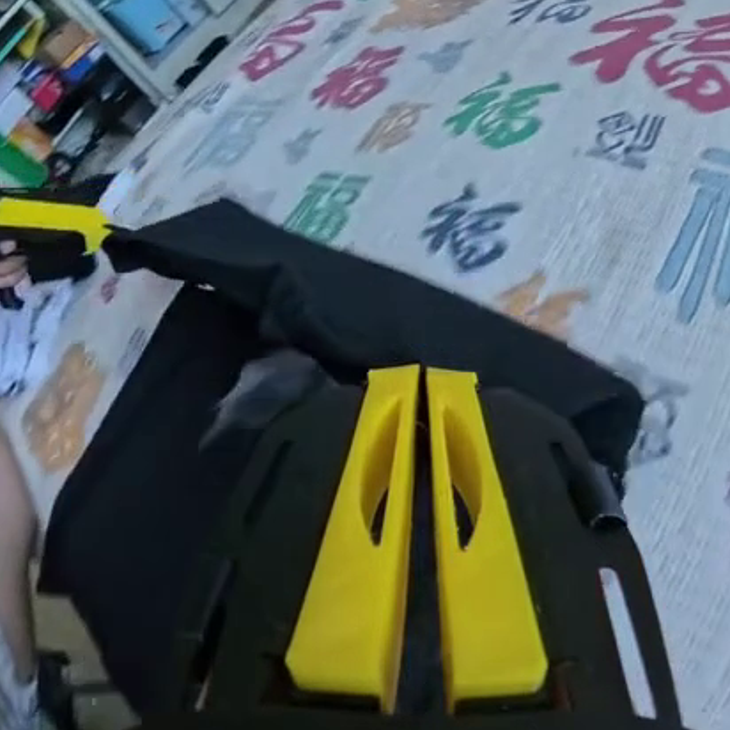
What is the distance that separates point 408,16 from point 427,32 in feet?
0.26

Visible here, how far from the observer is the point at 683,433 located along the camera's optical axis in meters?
0.25

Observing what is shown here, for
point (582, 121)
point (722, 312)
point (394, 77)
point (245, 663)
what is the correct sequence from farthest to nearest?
point (394, 77) > point (582, 121) > point (722, 312) > point (245, 663)

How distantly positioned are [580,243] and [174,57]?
8.227ft

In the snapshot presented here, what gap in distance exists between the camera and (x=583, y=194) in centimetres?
35.2

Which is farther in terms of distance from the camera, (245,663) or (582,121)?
(582,121)

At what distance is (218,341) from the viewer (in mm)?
468

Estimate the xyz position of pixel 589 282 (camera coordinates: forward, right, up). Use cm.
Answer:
(32.2, 15.6, 5.9)

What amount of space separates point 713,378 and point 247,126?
2.138 ft

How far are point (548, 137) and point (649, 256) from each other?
154 millimetres

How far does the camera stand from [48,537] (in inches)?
19.63

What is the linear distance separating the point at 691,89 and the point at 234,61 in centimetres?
74.2

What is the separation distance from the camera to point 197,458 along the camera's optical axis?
0.42 m

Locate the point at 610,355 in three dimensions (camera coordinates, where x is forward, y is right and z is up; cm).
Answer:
(29.5, 15.8, 0.7)

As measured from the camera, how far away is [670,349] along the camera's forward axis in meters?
0.28

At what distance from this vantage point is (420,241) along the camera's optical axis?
406 mm

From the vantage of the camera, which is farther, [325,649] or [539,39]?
[539,39]

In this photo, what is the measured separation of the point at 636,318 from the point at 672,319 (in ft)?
0.08

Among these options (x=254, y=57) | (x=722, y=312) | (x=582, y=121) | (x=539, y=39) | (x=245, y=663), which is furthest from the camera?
(x=254, y=57)

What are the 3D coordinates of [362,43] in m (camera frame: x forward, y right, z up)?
(0.619, -0.014, 0.450)

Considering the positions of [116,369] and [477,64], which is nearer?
[477,64]

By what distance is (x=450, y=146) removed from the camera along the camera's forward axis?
43.8cm

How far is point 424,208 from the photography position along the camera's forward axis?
421mm
